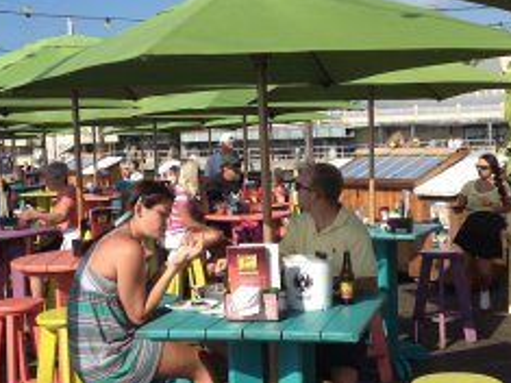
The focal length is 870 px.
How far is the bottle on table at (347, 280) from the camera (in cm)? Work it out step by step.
Opposite edges: (346, 250), (346, 303)
Physical span ≈ 21.0 cm
Span in pixels = 303 - 250 = 53 px
Depth = focal length * physical span / span in pixels = 870 * 21.0 / 53 = 344.7 cm
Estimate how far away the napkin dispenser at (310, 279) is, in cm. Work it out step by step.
Opposite edges: (307, 254), (307, 311)
Physical span ≈ 21.9 cm
Span in pixels = 311 - 254 = 57 px
Depth = focal length * physical span / span in pixels = 870 * 21.9 / 57 = 334.3 cm
